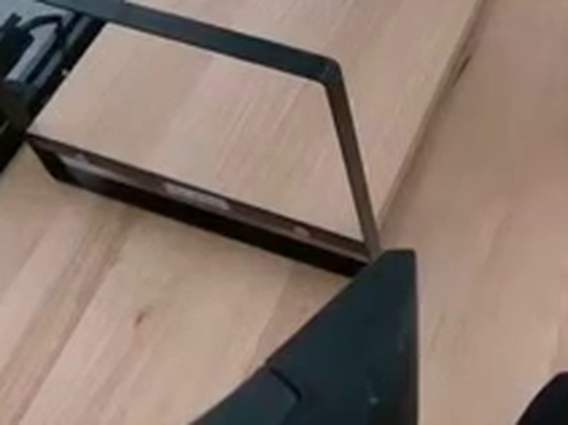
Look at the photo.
Guess how far the spot at pixel column 351, row 82 is from the lens. Roughly is fine. Write numbers in words.
four hundred sixty-four millimetres
So how far away from us is the spot at pixel column 485, row 372 in this picture? Roughly is fine. Write numbers in words.
four hundred twenty-one millimetres
Under 1000 millimetres from the camera, the spot at pixel column 302, row 151? True or false?
true
How far off is the spot at pixel column 423, row 100 from whoever took this picture? Roughly is fine. Write numbers in words.
four hundred fifty millimetres
